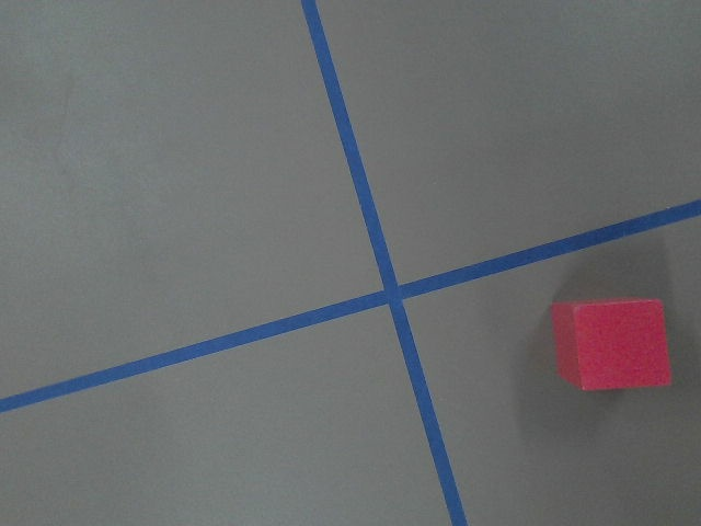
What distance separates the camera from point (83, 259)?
0.387m

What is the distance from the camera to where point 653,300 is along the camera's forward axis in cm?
29.0

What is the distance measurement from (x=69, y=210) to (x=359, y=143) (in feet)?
0.748

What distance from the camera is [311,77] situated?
36.8 centimetres

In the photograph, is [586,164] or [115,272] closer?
[586,164]

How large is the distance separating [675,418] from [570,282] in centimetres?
11.2

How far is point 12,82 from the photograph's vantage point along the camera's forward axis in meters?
0.397

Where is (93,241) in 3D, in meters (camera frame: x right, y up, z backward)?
(-0.195, 0.018, -0.386)

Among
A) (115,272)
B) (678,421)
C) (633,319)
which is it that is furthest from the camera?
(115,272)

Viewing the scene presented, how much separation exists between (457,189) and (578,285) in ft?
0.345

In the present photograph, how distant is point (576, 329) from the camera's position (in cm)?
29.5

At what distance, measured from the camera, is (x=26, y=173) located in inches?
15.51

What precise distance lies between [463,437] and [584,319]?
0.120 metres

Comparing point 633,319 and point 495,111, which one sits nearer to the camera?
point 633,319

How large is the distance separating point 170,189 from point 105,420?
0.594 ft

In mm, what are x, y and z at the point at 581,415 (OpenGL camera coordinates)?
(156, -102, -343)

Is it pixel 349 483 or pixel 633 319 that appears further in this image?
pixel 349 483

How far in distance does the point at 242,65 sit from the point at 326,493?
317mm

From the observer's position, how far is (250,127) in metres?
0.373

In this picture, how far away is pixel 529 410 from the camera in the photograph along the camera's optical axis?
0.347 meters

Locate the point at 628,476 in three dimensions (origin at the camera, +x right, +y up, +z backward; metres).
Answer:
(0.186, -0.141, -0.339)

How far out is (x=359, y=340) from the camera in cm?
36.2

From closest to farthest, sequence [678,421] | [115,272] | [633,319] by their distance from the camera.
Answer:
1. [633,319]
2. [678,421]
3. [115,272]
